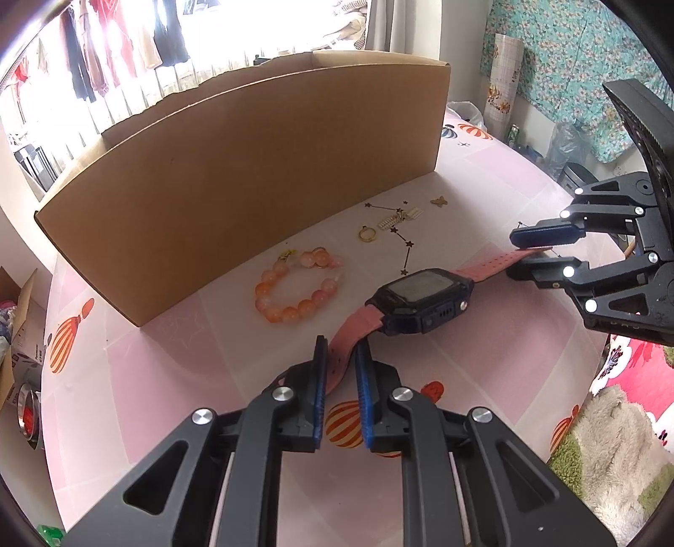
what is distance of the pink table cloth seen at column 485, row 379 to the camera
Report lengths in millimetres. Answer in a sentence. The z-distance from the camera to the pink table cloth seen at column 485, row 379 is 117 mm.
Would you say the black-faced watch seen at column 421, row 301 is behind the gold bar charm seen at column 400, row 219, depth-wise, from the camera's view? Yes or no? no
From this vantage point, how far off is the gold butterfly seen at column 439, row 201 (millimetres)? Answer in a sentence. The camera is separated from the gold butterfly seen at column 439, row 201 by 205 mm.
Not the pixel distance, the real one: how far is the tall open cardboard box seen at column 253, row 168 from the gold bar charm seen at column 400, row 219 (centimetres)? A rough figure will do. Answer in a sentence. The estimated distance from the gold bar charm seen at column 400, row 219 to the tall open cardboard box seen at column 253, row 168 is 12 cm.
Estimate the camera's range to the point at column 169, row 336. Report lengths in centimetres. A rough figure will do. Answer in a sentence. From where the picture was taken, the point at column 169, row 336 is about 15 cm away.
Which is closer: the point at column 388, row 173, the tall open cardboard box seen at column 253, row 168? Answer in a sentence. Between the point at column 388, row 173 and the tall open cardboard box seen at column 253, row 168, the one closer to the camera is the tall open cardboard box seen at column 253, row 168.
